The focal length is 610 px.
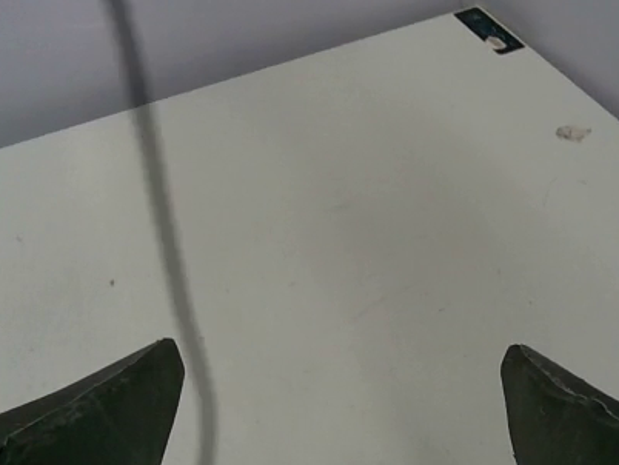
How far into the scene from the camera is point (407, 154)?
0.565 metres

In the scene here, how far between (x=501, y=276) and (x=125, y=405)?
14.87 inches

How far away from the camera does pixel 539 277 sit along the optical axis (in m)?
0.442

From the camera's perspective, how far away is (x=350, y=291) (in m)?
0.462

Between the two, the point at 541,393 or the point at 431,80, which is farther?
the point at 431,80

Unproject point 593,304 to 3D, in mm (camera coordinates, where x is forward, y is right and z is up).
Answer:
(417, 206, -51)

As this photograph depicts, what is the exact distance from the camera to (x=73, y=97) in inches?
27.60

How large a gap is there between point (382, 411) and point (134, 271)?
245mm

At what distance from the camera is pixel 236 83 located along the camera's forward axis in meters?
0.692

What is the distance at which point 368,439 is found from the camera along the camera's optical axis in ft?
1.230

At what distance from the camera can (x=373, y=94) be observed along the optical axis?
641mm

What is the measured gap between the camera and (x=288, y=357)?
429mm

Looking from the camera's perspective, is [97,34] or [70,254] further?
[97,34]

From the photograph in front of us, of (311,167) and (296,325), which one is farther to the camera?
(311,167)

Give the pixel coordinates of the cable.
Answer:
(157, 176)

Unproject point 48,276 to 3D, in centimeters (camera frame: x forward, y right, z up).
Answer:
(52.7, -21.9, -3.8)

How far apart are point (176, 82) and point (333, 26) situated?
0.649 feet

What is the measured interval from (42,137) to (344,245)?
0.372m
